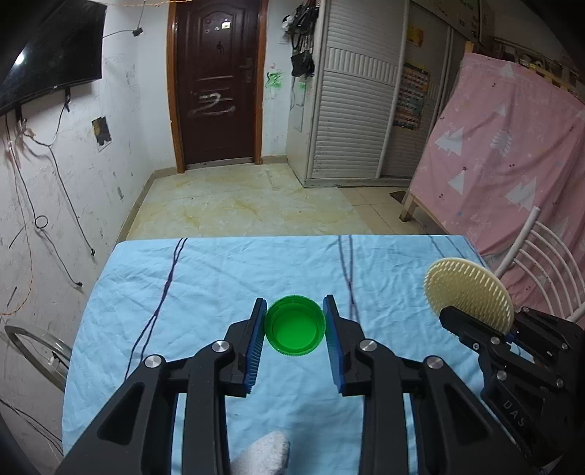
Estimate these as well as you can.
Prompt: Give me the direct distance from the surface at (x=294, y=275) to the surface at (x=186, y=186). A rough figure will do. Answer in a sentence.
Response: The Euclidean distance from the surface at (x=294, y=275) to the surface at (x=186, y=186) measures 199 cm.

Prompt: In three-dimensional space, how far apart are the surface at (x=325, y=142) and the surface at (x=167, y=306)? A rough figure will do. Answer in a sentence.
Response: The Euclidean distance from the surface at (x=325, y=142) to the surface at (x=167, y=306) measures 178 cm.

Prompt: Which is at a greater distance from the camera, the surface at (x=362, y=316) or the surface at (x=338, y=103)? Answer in a sentence.
Response: Of the surface at (x=362, y=316) and the surface at (x=338, y=103), the one farther from the camera is the surface at (x=338, y=103).

Prompt: what is distance between the surface at (x=338, y=103) and the surface at (x=181, y=290)
A rough figure will do. Answer in a sentence.
Response: The direct distance between the surface at (x=338, y=103) and the surface at (x=181, y=290) works out to 176 cm.

Prompt: delta depth the surface at (x=186, y=186) vs the surface at (x=167, y=306)? A rough figure will do. Answer in a sentence.
Response: The surface at (x=186, y=186) is more remote from the camera than the surface at (x=167, y=306) by 166 cm.

Prompt: Find the distance between the surface at (x=294, y=275) and the camera. A rough figure will do. Answer in a sentence.
Response: Looking through the camera, the surface at (x=294, y=275) is about 25 cm away.

Prompt: Range to the surface at (x=181, y=290)? A rough figure will do. Answer in a sentence.
Response: The distance from the camera to the surface at (x=181, y=290) comes out to 22 cm.

